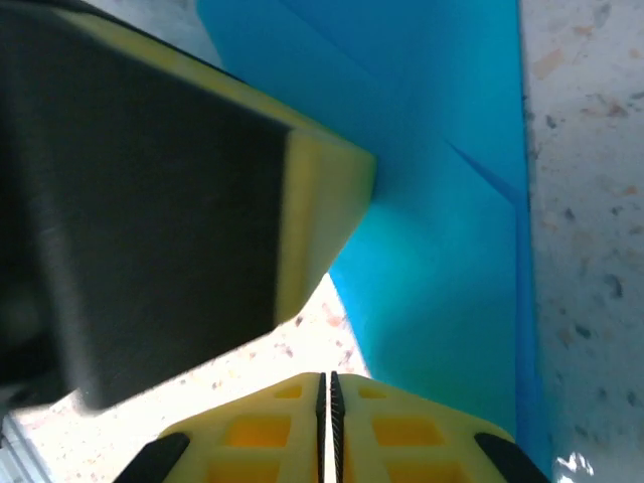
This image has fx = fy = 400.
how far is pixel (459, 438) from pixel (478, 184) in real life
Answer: Close to 4.9 cm.
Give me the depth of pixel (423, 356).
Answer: 9.7 cm, roughly.
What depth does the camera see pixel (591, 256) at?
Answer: Depth: 7.4 cm.
